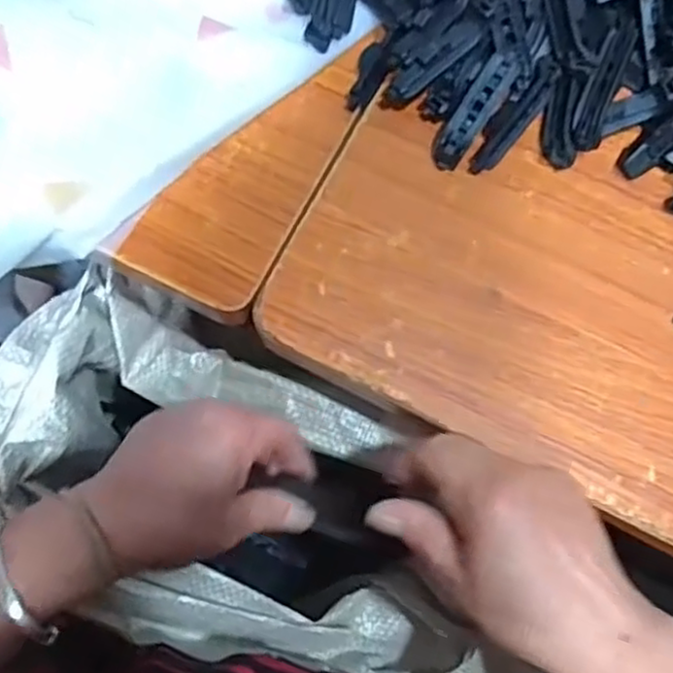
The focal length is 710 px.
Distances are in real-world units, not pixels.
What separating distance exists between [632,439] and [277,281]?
8.64 inches

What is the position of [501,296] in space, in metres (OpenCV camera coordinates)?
(0.096, -0.023, 0.418)

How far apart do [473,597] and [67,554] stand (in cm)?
18.3

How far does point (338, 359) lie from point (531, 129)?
7.36 inches

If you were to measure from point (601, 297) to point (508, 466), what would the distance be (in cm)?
14.5

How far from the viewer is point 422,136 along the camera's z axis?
0.45 m

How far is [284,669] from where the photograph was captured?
39.0cm

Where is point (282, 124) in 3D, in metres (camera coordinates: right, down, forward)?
(-0.034, -0.130, 0.445)

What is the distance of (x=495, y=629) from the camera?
1.036ft

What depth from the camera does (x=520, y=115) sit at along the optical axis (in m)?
0.43

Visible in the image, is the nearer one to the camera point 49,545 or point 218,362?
point 49,545

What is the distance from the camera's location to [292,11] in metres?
0.46

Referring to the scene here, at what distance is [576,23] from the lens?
41.9 centimetres

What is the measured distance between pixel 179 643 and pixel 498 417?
0.832 feet

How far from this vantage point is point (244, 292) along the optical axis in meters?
0.42

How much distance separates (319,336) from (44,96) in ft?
0.71

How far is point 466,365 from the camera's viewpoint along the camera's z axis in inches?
16.13

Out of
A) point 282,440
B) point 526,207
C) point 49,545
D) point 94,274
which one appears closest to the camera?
point 49,545

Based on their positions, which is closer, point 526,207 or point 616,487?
point 616,487

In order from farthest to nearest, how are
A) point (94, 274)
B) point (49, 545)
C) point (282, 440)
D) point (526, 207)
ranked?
point (94, 274)
point (526, 207)
point (282, 440)
point (49, 545)

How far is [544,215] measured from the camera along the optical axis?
43.4 centimetres

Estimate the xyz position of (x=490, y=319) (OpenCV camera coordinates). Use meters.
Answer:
(0.089, -0.010, 0.416)

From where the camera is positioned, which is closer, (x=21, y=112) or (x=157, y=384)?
(x=21, y=112)
